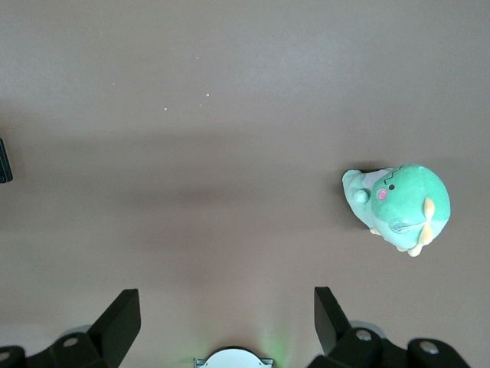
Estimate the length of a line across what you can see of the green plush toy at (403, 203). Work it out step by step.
Physical size: about 13.6 cm
Endpoints: (372, 172), (436, 236)
Size in the image = sqrt((436 - 372)^2 + (236 - 172)^2) = 91 px
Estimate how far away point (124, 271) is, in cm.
63.2
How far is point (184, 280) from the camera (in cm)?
63.8
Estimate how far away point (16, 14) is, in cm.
48.5
